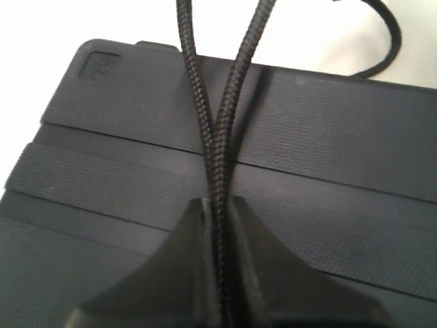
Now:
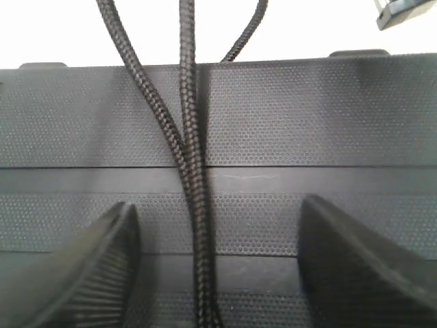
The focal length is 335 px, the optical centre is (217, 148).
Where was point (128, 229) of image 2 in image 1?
on the gripper
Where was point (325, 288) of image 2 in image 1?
on the gripper
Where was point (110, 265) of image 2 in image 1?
on the gripper
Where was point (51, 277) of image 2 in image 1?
on the gripper
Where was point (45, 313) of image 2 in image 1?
on the gripper
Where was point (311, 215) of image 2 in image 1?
on the gripper
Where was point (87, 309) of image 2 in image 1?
on the gripper
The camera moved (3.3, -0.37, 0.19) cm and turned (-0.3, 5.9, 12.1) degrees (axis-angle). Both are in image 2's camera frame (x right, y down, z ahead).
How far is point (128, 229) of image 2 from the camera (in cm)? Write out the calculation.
Same point in image 1: it moves with the camera, so can't triangulate
Estimated depth: about 10.6 cm
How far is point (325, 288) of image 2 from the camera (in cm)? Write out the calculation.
Same point in image 1: it moves with the camera, so can't triangulate
Estimated depth: about 9.9 cm
